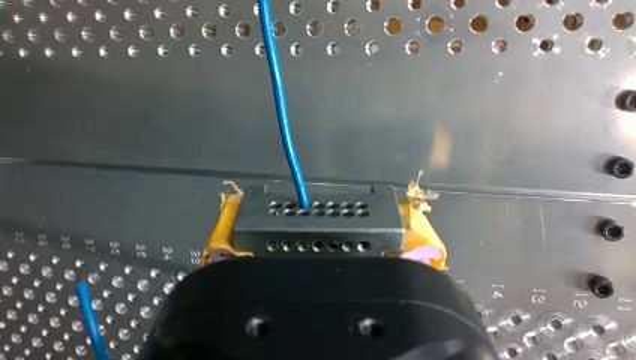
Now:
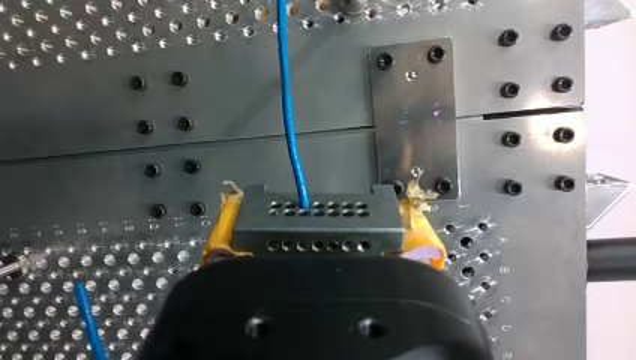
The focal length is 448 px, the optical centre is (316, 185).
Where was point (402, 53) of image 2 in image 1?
out of view
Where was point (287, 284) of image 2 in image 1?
on the gripper
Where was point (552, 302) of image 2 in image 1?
out of view
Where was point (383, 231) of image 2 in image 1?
moved
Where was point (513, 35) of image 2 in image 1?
out of view
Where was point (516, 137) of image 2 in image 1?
out of view
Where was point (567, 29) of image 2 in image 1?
out of view
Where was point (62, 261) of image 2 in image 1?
hidden
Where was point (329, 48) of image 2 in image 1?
out of view
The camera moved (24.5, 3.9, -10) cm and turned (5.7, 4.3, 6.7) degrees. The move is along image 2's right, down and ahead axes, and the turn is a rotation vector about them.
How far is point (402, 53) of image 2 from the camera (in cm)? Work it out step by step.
Match in image 1: out of view, so can't triangulate
Depth ≈ 27.9 cm
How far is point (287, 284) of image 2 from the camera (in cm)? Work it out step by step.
Match in image 1: it moves with the camera, so can't triangulate
Depth ≈ 8.0 cm
